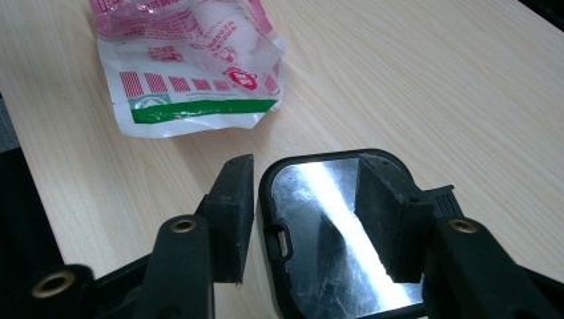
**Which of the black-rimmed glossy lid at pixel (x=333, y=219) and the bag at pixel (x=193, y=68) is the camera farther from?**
The bag sits farther back.

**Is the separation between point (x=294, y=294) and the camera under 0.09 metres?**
Nope

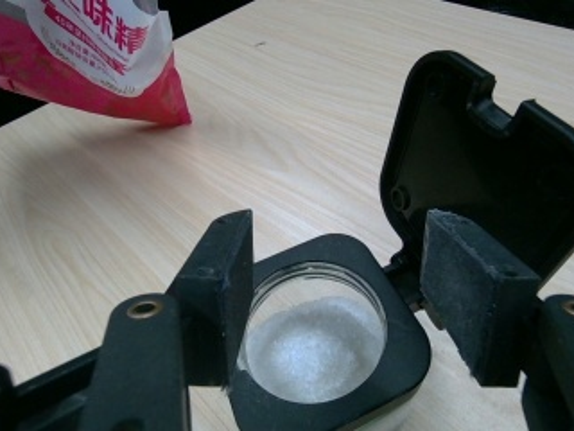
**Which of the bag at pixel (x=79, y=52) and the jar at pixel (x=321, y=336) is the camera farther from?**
The bag sits farther back.

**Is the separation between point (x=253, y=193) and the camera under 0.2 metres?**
Nope

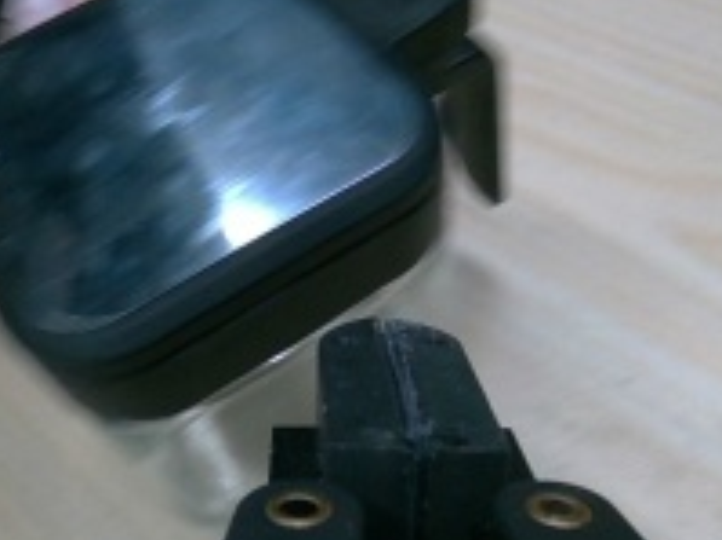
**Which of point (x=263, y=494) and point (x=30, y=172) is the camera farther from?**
Point (x=30, y=172) sits farther back.

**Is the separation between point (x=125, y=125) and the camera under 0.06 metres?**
Nope

